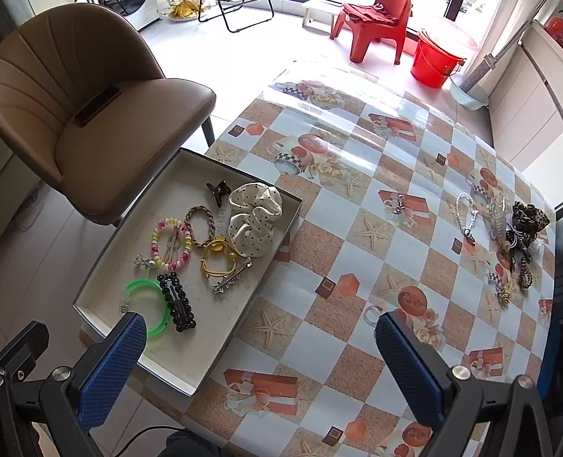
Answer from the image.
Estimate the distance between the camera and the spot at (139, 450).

64.2 centimetres

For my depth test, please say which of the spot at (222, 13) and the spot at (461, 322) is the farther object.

the spot at (222, 13)

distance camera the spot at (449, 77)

138.1 centimetres

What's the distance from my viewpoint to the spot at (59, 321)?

79.3 centimetres

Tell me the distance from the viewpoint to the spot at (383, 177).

43.9 centimetres

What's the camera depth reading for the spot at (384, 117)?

49.4 centimetres

